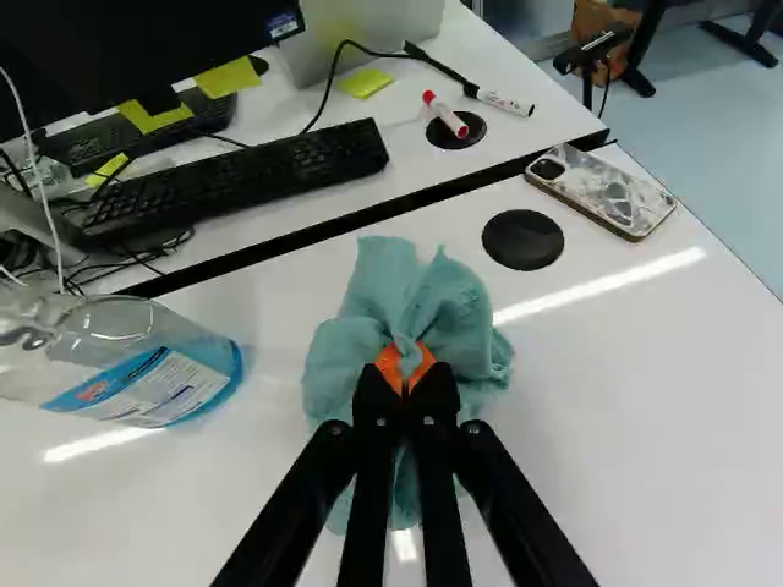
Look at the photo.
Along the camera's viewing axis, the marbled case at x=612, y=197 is 34 centimeters out.
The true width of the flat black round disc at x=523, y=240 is 9 centimeters.
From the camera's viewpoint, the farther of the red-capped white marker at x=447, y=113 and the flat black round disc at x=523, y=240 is the red-capped white marker.
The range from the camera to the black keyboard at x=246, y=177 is 41 centimeters.
